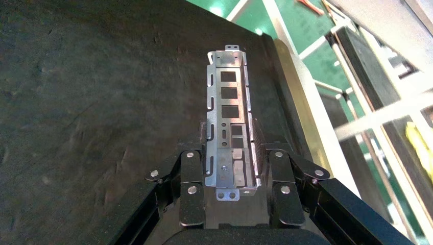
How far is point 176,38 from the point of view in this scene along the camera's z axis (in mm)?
272

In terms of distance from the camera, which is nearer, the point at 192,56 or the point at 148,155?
the point at 148,155

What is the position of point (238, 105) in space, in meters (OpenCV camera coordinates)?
(0.016, -0.015, 0.165)

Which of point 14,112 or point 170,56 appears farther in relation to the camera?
point 170,56

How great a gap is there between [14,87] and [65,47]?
52 mm

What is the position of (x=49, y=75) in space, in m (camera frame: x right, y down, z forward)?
(-0.132, -0.039, 0.174)

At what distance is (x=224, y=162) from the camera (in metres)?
0.144

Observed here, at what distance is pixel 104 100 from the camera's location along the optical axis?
0.193 meters

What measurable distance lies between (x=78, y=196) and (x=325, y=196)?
0.524ft

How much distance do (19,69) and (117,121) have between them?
0.077 m

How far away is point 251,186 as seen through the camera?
13.5 centimetres

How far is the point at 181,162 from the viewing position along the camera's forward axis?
11.4 cm

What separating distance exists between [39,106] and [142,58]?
0.104 meters

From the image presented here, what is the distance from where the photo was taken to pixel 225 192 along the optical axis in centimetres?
13.4

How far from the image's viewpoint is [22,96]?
15.8cm

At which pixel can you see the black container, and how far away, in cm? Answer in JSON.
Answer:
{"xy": [102, 102], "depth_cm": 19.1}

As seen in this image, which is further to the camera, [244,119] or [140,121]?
[140,121]

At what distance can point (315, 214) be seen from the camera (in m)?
0.106
